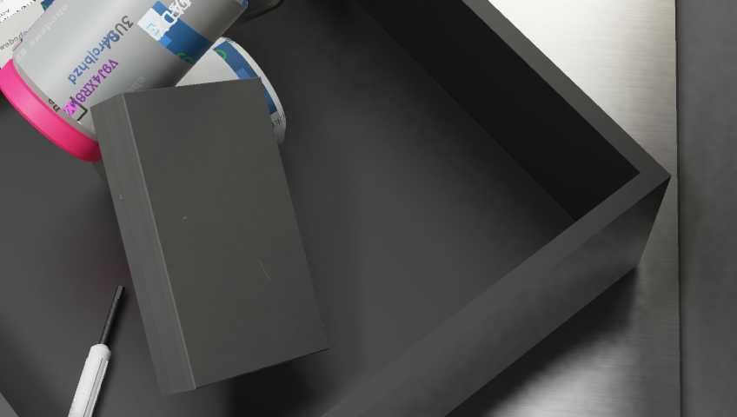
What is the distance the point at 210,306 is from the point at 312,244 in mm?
154

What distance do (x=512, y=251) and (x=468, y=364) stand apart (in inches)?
5.06

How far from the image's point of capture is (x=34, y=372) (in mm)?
951

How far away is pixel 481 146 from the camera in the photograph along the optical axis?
1.03 meters

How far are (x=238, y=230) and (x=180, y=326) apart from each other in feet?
0.24

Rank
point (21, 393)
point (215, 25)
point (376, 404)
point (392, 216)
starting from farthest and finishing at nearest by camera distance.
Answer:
1. point (392, 216)
2. point (21, 393)
3. point (215, 25)
4. point (376, 404)

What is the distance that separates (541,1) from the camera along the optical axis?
1.09 meters

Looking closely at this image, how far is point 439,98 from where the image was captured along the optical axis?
1.05 m

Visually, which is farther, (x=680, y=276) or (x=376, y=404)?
(x=680, y=276)

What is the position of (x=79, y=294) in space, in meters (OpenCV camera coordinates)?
(-0.191, 0.057, 0.977)

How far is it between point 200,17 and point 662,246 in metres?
0.35

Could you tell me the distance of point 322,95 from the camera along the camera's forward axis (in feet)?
3.45

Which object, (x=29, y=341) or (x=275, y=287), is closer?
(x=275, y=287)

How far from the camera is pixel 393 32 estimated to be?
1.07 m

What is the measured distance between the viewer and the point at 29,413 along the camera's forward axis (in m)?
0.94

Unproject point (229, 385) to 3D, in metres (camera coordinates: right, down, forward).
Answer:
(-0.089, 0.113, 0.947)

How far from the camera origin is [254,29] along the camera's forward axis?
107.8 centimetres
